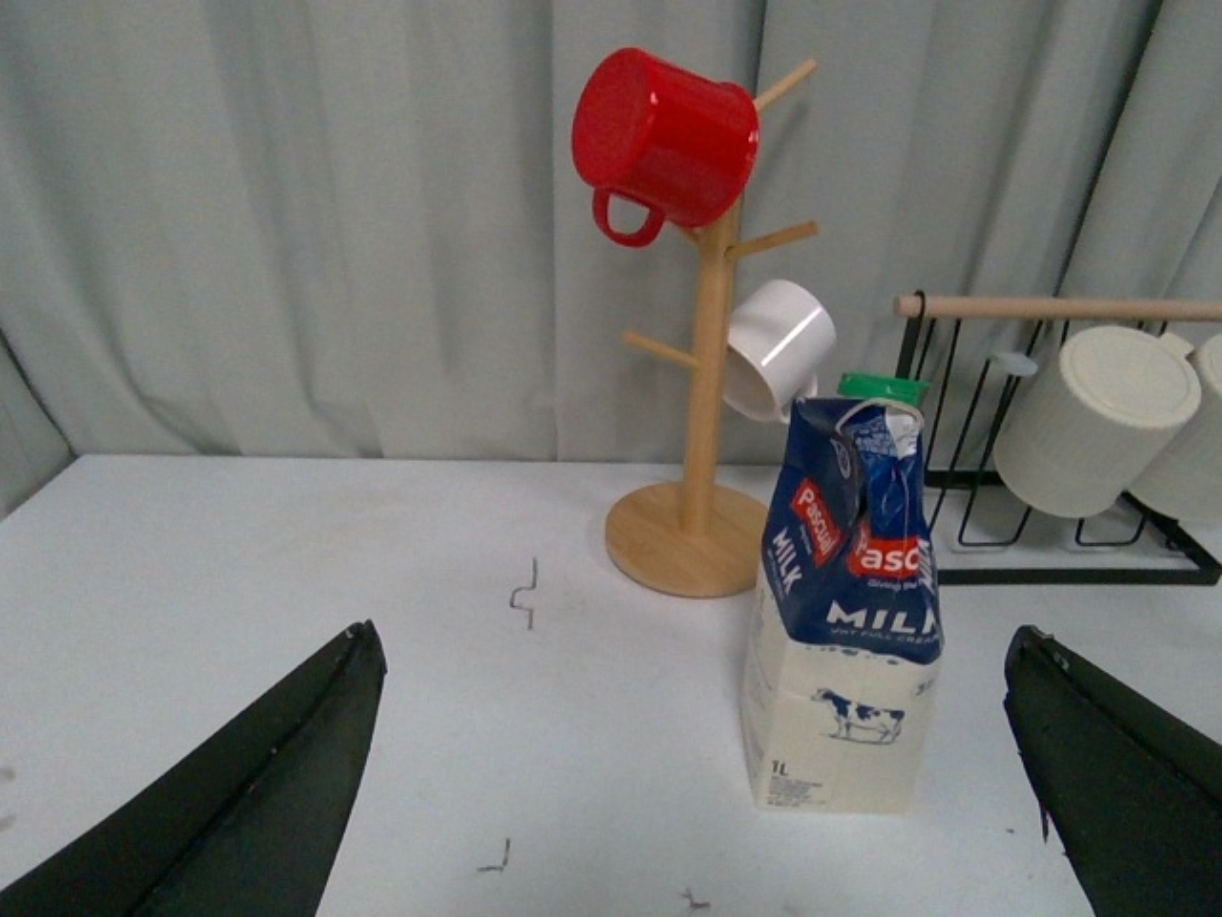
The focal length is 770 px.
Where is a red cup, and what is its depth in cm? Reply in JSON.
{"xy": [663, 134], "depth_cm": 34.8}
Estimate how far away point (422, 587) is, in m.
0.495
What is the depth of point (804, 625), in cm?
30.3
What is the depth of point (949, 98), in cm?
47.0
